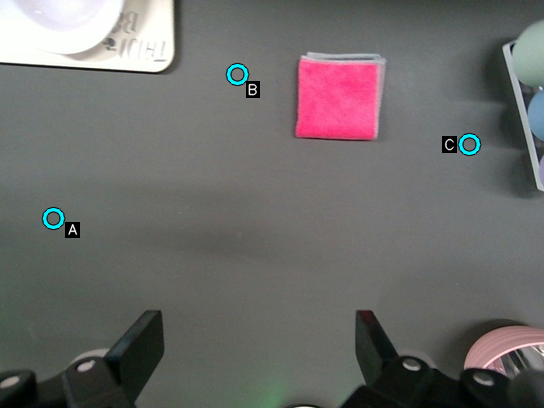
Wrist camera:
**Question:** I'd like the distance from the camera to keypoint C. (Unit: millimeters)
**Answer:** 489

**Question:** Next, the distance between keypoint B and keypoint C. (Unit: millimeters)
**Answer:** 365

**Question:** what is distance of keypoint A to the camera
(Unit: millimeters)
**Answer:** 609

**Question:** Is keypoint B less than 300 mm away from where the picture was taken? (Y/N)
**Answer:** N

